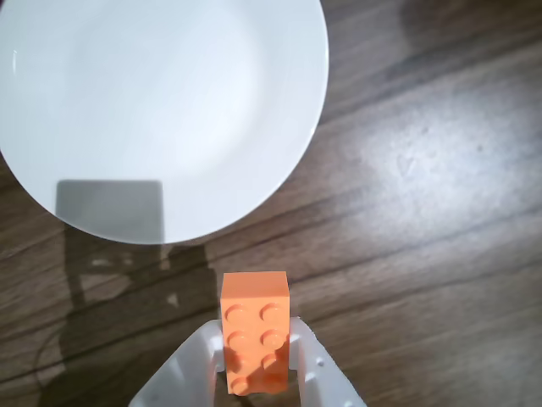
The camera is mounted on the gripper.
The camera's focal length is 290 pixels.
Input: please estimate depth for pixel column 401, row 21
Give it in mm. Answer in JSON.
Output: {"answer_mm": 157}
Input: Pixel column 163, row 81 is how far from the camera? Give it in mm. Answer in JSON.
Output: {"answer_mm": 175}
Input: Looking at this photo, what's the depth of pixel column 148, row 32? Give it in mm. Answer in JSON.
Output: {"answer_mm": 176}
